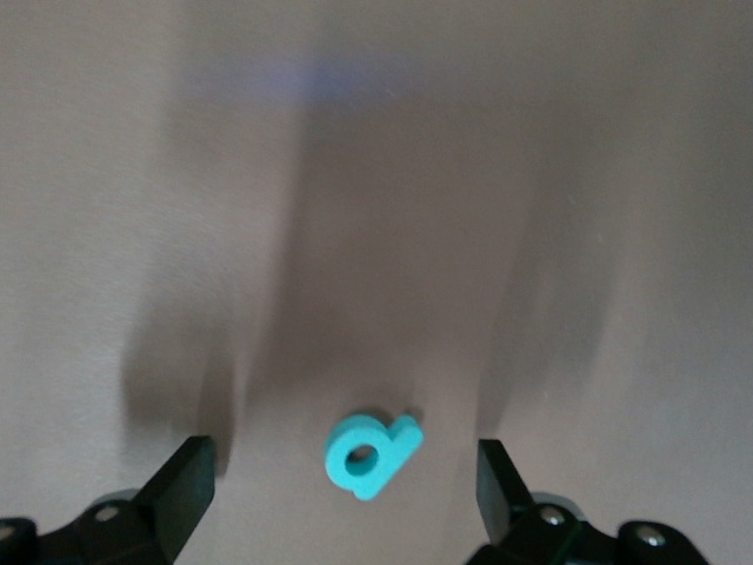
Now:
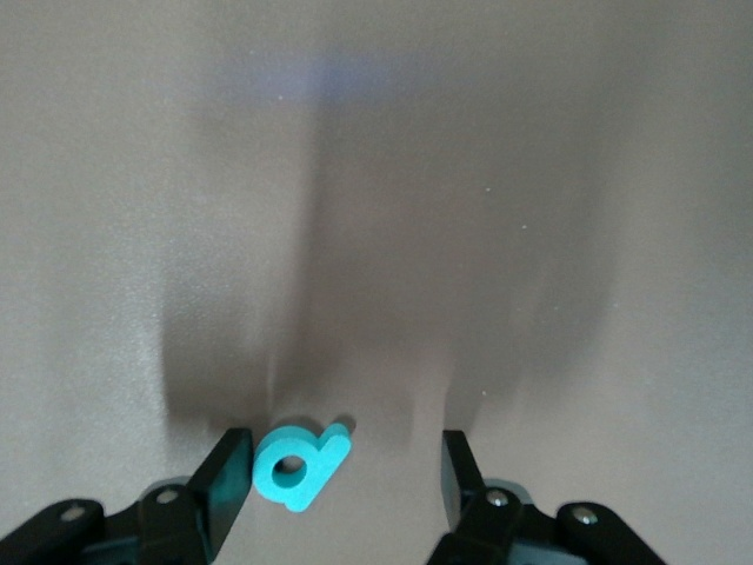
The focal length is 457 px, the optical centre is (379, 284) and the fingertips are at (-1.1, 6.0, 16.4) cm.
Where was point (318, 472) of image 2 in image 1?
[389, 461]
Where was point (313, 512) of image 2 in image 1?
[379, 501]
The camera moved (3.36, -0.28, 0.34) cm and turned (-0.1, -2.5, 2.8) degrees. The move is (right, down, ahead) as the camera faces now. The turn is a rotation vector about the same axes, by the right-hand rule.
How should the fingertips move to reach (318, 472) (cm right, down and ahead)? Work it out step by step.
Match in image 1: (389, 461)
Lens distortion: small
Without the rotation = (389, 461) rotated by (0.1, 2.5, -2.8) degrees = (418, 459)
Parallax in x = 418 - 318 = 100 px
Pixels from centre = 418 - 379 = 39 px
Depth = (focal length * move right - pixels from centre * move ahead) / parallax = (457 * 3.36 - 39 * 0.34) / 100 = (1535.52 - 13.26) / 100 = 1522.26 / 100 = 15.2 cm
Right of the camera = (x - centre x) * depth / focal length = (318 - 379) * 15.2 / 457 = -2.0 cm
Down from the camera = (y - centre y) * depth / focal length = (472 - 284) * 15.2 / 457 = 6.3 cm
Offset = (right, down, depth) - fingertips = (-2.0, 6.3, 15.2) - (-1.1, 6.0, 16.4) = (-0.9, 0.3, -1.2) cm
Between the fingers? yes
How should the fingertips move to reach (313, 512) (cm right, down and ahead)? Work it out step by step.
Match in image 1: (379, 501)
Lens distortion: small
Without the rotation = (379, 501) rotated by (0.1, 2.5, -2.8) degrees = (410, 500)
Parallax in x = 410 - 313 = 97 px
Pixels from centre = 410 - 379 = 31 px
Depth = (focal length * move right - pixels from centre * move ahead) / parallax = (457 * 3.36 - 31 * 0.34) / 97 = (1535.52 - 10.54) / 97 = 1524.98 / 97 = 15.7 cm
Right of the camera = (x - centre x) * depth / focal length = (313 - 379) * 15.7 / 457 = -2.3 cm
Down from the camera = (y - centre y) * depth / focal length = (512 - 284) * 15.7 / 457 = 7.8 cm
Offset = (right, down, depth) - fingertips = (-2.3, 7.8, 15.7) - (-1.1, 6.0, 16.4) = (-1.2, 1.8, -0.7) cm
Between the fingers? no
